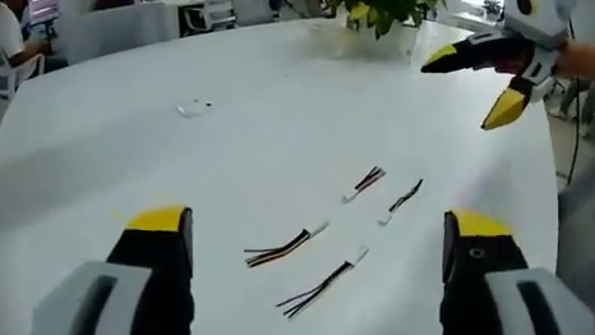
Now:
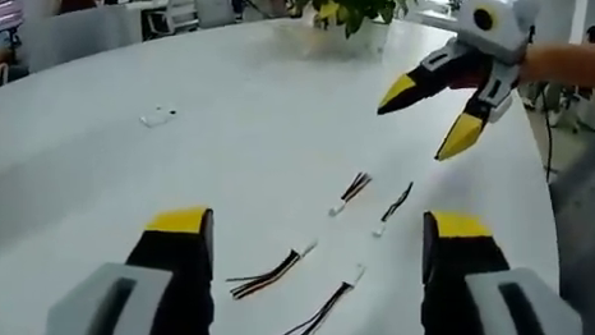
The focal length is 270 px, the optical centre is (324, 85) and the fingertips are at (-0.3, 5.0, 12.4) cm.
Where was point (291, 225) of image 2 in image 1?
[306, 207]
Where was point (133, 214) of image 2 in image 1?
[160, 195]
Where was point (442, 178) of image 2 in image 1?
[452, 178]
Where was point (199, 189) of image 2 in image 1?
[226, 174]
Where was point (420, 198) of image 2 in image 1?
[429, 195]
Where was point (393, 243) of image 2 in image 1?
[398, 231]
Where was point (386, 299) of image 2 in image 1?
[383, 281]
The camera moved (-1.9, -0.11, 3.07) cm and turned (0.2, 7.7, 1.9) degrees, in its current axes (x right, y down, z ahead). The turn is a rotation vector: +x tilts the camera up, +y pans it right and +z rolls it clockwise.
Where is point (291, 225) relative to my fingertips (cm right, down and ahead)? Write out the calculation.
Same point in image 1: (306, 207)
Lens distortion: too large to triangulate
Depth ≈ 24.5 cm
Right of the camera ≈ -3.3 cm
Down from the camera ≈ 14.0 cm
Offset = (right, down, depth) − fingertips = (-3.3, 14.0, 24.5) − (-0.3, 5.0, 12.4) = (-3.0, 9.0, 12.1) cm
Between the fingers? no
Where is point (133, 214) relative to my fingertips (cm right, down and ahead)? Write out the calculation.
Same point in image 1: (160, 195)
Lens distortion: too large to triangulate
Depth ≈ 21.3 cm
Right of the camera ≈ -20.6 cm
Down from the camera ≈ 13.9 cm
Offset = (right, down, depth) − fingertips = (-20.6, 13.9, 21.3) − (-0.3, 5.0, 12.4) = (-20.3, 8.9, 8.9) cm
Between the fingers? no
